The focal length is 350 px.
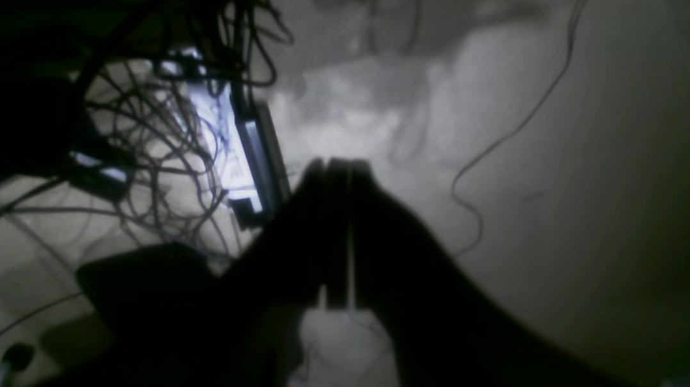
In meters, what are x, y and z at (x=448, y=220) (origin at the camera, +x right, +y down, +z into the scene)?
(0.225, 0.060, 0.763)

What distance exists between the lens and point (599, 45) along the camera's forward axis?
64.2cm

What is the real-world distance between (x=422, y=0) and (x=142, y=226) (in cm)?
60.2

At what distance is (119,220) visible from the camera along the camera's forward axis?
578 millimetres

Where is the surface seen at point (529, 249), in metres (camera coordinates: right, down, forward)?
(0.425, 0.130, 0.804)

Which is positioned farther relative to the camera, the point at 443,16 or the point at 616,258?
the point at 616,258

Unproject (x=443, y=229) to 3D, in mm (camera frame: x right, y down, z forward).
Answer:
(217, 80, 770)

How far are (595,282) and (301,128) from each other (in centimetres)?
79.9

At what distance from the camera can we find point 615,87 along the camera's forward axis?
0.675m

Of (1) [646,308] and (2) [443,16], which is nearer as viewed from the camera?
(2) [443,16]

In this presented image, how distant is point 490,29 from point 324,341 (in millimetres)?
673

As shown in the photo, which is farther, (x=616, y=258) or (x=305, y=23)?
(x=616, y=258)

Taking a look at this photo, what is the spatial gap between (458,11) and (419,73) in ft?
0.378

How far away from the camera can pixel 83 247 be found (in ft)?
1.936

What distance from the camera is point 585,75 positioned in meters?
0.662

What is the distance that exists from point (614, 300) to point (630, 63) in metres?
0.579

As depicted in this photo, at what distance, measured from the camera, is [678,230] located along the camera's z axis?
81.0 centimetres

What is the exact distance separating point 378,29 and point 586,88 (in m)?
0.416

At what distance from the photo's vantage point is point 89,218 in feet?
1.870

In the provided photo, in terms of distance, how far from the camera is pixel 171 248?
0.608 metres

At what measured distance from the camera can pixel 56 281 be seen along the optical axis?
612 millimetres
